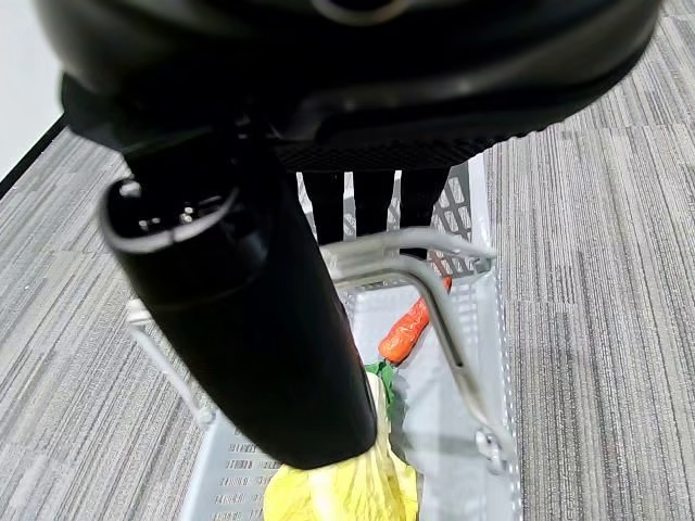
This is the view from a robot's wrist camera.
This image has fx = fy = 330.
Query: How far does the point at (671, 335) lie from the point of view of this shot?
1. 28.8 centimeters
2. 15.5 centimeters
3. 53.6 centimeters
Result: 3. 53.6 centimeters
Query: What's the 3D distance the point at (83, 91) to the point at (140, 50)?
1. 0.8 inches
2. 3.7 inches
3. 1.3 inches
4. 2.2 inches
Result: 1. 0.8 inches
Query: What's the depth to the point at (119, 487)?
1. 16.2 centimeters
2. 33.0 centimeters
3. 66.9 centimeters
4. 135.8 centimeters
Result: 3. 66.9 centimeters
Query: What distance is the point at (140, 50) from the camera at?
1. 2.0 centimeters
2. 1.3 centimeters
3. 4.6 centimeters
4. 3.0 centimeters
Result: 3. 4.6 centimeters
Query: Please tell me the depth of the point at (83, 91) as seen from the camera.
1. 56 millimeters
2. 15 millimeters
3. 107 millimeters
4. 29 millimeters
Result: 1. 56 millimeters
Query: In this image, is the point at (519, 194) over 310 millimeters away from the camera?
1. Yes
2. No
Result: 1. Yes
